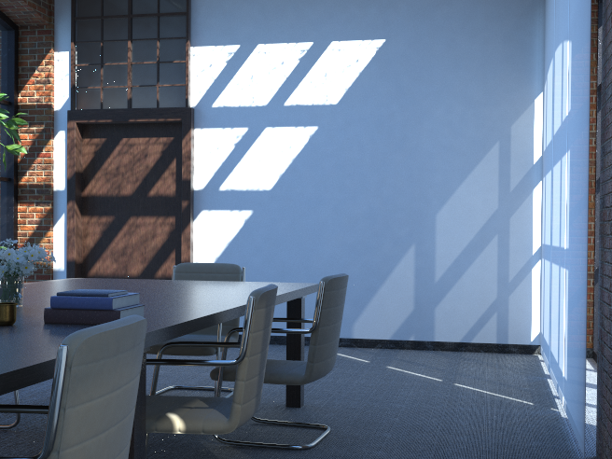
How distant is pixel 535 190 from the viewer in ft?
25.9

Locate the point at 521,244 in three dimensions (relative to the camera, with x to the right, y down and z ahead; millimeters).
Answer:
(2082, 149, 7933)

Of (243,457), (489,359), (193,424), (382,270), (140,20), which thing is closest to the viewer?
(193,424)

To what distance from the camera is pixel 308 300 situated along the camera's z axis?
8.39 meters

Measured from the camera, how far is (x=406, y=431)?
15.7 ft

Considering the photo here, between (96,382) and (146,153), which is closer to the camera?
(96,382)

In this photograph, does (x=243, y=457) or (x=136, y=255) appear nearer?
(x=243, y=457)

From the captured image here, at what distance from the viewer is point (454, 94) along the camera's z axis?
809 centimetres

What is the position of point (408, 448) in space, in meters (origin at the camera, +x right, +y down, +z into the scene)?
(0.55, 1.17, 4.40)

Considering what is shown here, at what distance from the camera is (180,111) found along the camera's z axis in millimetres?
8614

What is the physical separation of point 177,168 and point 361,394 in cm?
384

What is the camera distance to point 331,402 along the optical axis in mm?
5586

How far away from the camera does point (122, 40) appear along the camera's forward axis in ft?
28.8

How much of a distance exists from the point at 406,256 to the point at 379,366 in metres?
1.43

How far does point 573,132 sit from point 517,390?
2.11 metres

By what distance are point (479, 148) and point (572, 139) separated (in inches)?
121

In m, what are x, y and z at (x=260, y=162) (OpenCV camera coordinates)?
(-0.46, -0.68, 8.51)

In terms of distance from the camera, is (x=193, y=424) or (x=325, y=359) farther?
(x=325, y=359)

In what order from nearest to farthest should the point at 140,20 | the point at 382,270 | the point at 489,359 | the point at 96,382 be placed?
1. the point at 96,382
2. the point at 489,359
3. the point at 382,270
4. the point at 140,20

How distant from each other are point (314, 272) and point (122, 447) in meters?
6.19

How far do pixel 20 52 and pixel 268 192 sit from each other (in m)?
3.16

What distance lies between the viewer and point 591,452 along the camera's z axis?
4331 mm

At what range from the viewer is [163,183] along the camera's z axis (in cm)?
880
